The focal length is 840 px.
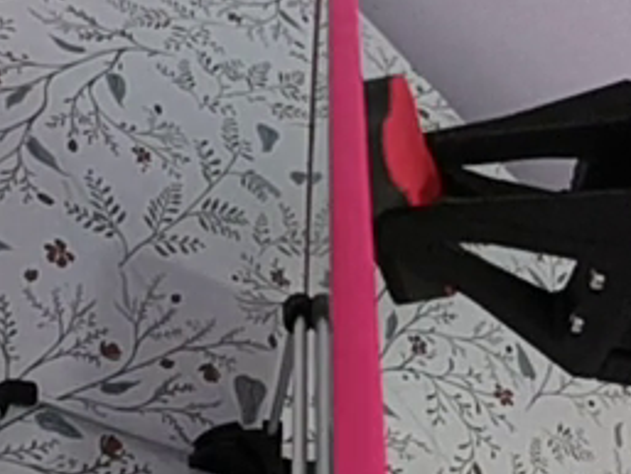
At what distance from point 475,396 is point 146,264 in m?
0.235

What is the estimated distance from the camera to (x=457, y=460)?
1.618 ft

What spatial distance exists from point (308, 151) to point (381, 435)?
1.725 feet

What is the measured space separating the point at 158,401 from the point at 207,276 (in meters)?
0.096

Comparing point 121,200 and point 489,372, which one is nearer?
point 121,200

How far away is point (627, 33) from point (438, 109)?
200 mm

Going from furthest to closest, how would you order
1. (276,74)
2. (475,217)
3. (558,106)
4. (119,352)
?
1. (276,74)
2. (119,352)
3. (558,106)
4. (475,217)

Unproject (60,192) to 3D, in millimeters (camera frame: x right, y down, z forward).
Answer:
(-142, -24, 453)

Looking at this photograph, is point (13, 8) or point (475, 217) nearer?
point (475, 217)

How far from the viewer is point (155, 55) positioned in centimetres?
58.8

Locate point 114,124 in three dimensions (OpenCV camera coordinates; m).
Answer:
(-0.127, -0.070, 0.514)

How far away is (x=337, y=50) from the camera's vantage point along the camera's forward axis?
0.158 m

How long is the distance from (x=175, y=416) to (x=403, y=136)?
0.226 m

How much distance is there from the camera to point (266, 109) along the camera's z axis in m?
0.621

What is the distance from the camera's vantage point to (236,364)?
1.472 feet

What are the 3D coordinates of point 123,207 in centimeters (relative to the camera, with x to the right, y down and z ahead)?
(-11.1, -1.7, 47.5)

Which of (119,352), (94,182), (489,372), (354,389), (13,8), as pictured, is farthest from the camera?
(489,372)

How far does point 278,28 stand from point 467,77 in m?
0.239

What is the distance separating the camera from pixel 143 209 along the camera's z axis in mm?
483

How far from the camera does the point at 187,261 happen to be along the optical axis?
476 mm

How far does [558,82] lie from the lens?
80.2 centimetres

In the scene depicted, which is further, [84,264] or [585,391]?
[585,391]

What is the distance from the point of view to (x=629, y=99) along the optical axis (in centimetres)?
23.8
